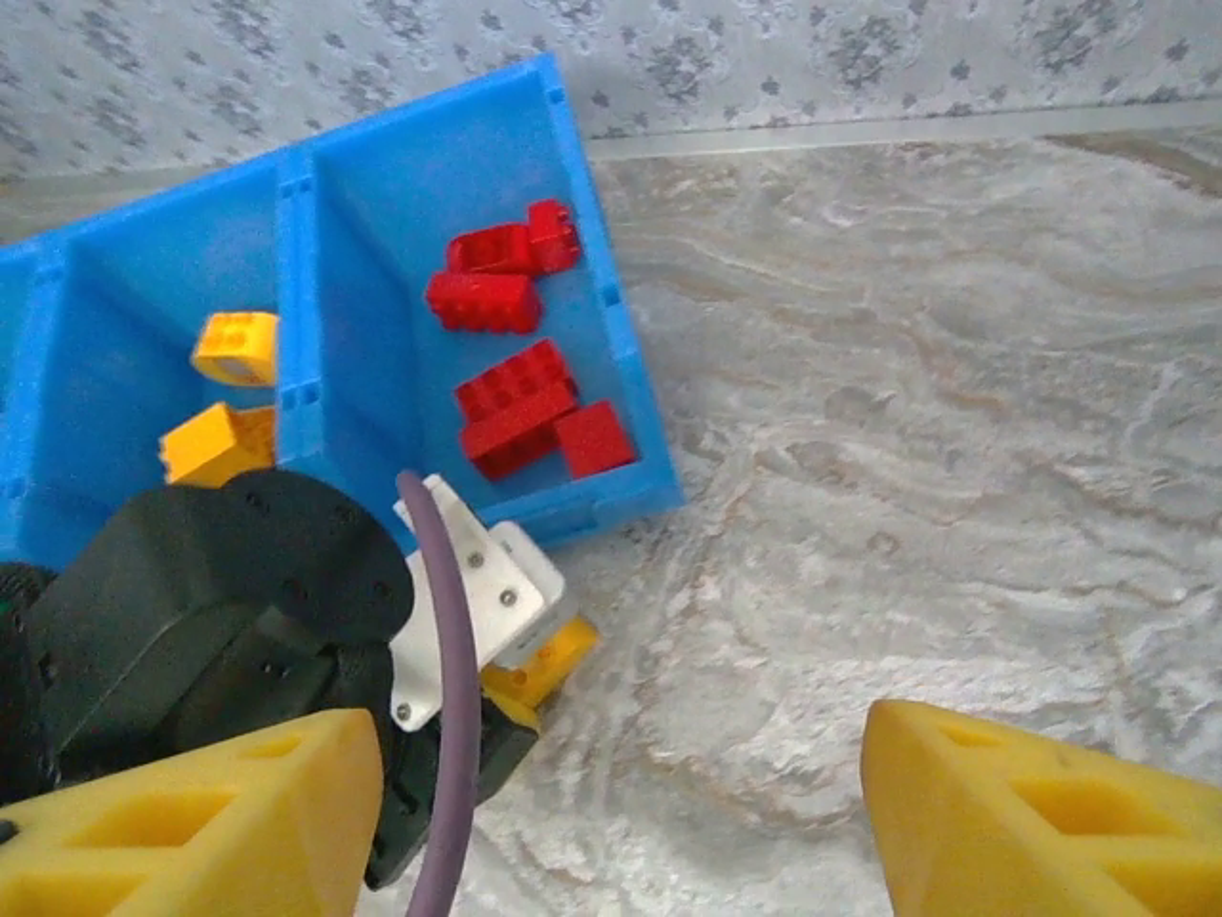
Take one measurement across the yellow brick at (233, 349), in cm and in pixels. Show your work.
True size ≈ 4.7 cm
Edge pixels: (233, 384), (235, 312)
Size in pixels = √((235 - 233)² + (384 - 312)²) = 72 px
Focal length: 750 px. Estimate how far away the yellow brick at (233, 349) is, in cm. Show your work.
Distance from the camera = focal length · true size / size in pixels = 750 · 4.7 / 72 = 49.0 cm
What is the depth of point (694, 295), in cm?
44.7
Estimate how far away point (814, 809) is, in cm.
32.0
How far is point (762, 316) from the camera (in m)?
0.43
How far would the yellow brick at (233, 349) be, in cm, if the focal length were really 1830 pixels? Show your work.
Distance from the camera = focal length · true size / size in pixels = 1830 · 4.7 / 72 = 119.5 cm
